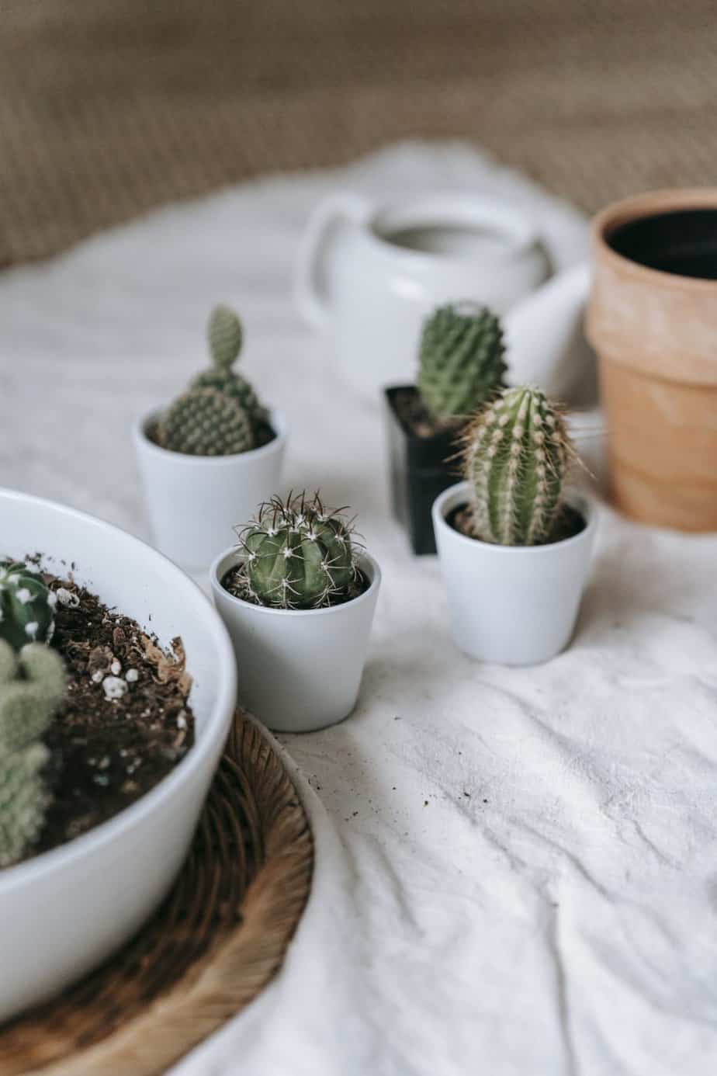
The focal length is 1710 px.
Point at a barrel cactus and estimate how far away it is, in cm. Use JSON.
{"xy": [517, 468], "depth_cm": 64.6}
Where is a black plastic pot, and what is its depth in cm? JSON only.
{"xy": [417, 471], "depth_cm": 74.4}
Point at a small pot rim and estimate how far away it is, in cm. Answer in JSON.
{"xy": [292, 612], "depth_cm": 60.8}
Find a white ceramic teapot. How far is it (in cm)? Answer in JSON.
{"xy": [407, 273], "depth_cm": 86.4}
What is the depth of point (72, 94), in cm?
114.8
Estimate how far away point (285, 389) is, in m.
0.94
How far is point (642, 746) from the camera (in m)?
0.64
